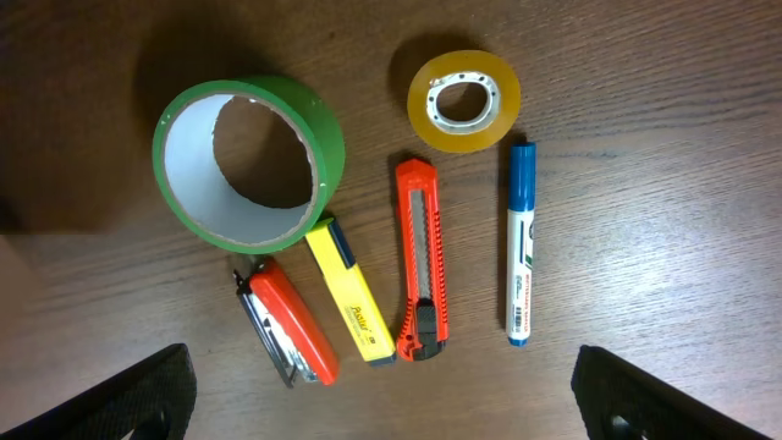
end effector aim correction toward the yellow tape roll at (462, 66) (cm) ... right: 3.7; up: 5.8
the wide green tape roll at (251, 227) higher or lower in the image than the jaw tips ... higher
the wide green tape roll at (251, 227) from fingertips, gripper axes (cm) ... left: 8.0; down: 2.9; forward: 13.4
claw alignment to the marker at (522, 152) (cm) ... right: 7.3; up: 1.4
